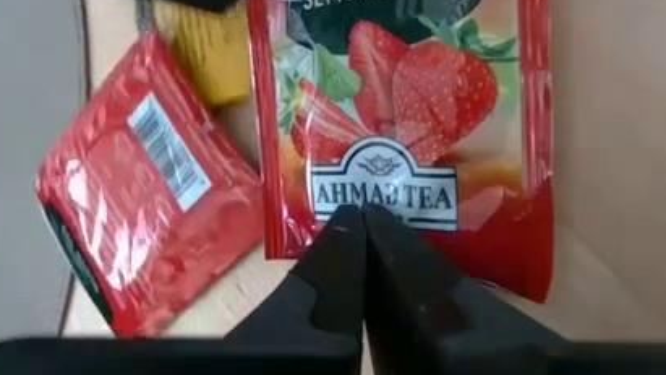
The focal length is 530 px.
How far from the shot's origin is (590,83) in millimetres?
86

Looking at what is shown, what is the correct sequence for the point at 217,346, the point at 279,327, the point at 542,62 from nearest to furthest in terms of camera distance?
the point at 217,346 < the point at 279,327 < the point at 542,62

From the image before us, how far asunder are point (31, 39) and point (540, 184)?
15.7cm

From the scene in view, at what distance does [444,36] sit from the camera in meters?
0.09

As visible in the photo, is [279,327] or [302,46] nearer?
[279,327]

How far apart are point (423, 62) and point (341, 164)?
0.082 ft

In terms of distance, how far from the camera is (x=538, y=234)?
8.9 centimetres

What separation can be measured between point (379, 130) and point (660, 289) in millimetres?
52

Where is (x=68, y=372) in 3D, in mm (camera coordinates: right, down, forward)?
(-18, 12, 35)

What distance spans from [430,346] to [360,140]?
0.154 ft

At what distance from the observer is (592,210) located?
8.8cm

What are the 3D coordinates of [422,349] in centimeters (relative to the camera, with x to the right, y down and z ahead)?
(1.1, 2.0, 6.7)

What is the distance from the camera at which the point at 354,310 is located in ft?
0.22

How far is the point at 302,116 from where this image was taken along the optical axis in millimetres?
106

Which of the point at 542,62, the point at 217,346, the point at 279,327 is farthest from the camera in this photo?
the point at 542,62

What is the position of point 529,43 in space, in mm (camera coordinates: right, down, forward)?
(32, -24, 86)

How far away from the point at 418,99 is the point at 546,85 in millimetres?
21

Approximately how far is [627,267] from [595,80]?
0.03 m

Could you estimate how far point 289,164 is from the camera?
0.355 feet

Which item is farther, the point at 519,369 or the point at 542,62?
the point at 542,62

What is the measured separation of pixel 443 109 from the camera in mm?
93

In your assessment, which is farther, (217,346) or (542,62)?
(542,62)

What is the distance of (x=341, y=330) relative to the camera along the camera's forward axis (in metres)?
0.06
